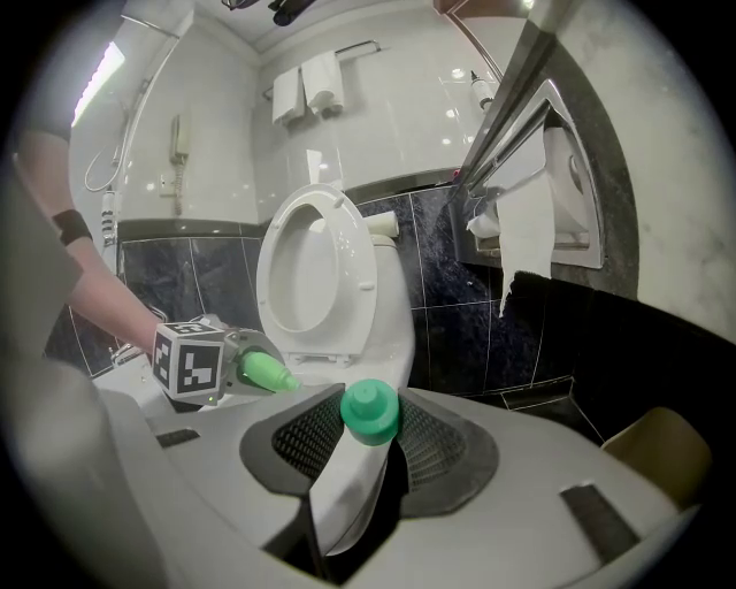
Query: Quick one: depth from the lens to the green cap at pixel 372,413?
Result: 0.085 metres
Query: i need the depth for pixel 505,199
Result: 0.162 metres
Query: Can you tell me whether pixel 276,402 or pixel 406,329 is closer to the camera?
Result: pixel 276,402
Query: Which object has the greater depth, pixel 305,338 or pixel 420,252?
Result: pixel 420,252
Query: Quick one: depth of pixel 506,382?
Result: 0.568 metres
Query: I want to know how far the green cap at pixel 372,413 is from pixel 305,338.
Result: 0.314 metres
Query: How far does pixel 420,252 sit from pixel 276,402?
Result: 0.566 metres
